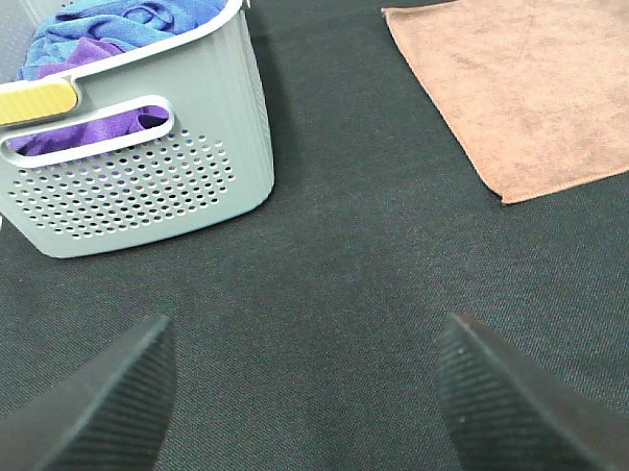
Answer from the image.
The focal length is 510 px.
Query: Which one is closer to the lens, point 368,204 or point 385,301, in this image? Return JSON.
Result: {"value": "point 385,301"}
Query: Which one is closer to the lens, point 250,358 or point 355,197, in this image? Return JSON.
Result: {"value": "point 250,358"}
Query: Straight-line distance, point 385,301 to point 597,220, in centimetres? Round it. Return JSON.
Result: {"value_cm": 19}
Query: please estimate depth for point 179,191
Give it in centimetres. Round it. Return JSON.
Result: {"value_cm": 43}
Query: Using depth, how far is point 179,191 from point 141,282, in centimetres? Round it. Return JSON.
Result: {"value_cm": 9}
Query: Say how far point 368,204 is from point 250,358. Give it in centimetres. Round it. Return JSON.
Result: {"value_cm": 17}
